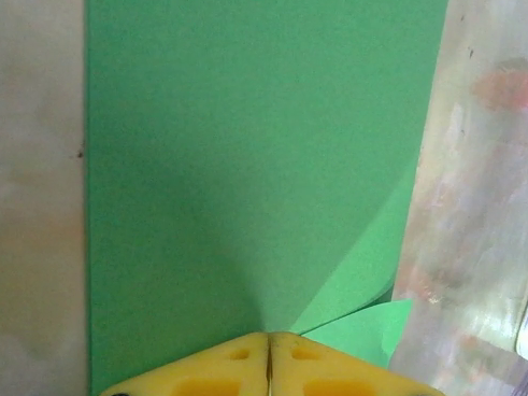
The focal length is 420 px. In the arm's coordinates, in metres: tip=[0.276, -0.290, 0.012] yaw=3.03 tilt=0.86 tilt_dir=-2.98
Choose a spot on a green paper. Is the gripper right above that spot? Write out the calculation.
Green paper: at (368, 334)
Spot straight below the gripper: (266, 325)
Offset right in the picture ≈ 0.047 m
Offset up in the picture ≈ -0.028 m
Picture right, in the arm's axes = (cos(yaw), sin(yaw)) = (cos(3.03), sin(3.03)) = (-0.994, 0.111)
Picture up, in the arm's axes = (-sin(yaw), cos(yaw)) = (-0.111, -0.994)
Move = offset right · picture right + offset up · picture up = 0.047 · (-0.994, 0.111) + (-0.028) · (-0.111, -0.994) = (-0.044, 0.033) m
Goal = tip + move = (0.276, -0.290) + (-0.044, 0.033) = (0.232, -0.257) m
Distance to move = √((-0.044)² + 0.033²) = 0.055 m
Lined up (within 0.02 m)? 0.055 ≥ 0.02, so no
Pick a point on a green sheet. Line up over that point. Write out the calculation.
Green sheet: at (260, 68)
Spot straight below the gripper: (266, 325)
Offset right in the picture ≈ -0.003 m
Offset up in the picture ≈ 0.056 m
Picture right, in the arm's axes = (cos(yaw), sin(yaw)) = (cos(3.03), sin(3.03)) = (-0.994, 0.111)
Picture up, in the arm's axes = (-sin(yaw), cos(yaw)) = (-0.111, -0.994)
Move = offset right · picture right + offset up · picture up = -0.003 · (-0.994, 0.111) + 0.056 · (-0.111, -0.994) = (-0.003, -0.056) m
Goal = tip + move = (0.276, -0.290) + (-0.003, -0.056) = (0.273, -0.346) m
Distance to move = √((-0.003)² + (-0.056)²) = 0.056 m
Lined up before moving (within 0.02 m)? 0.056 ≥ 0.02, so no
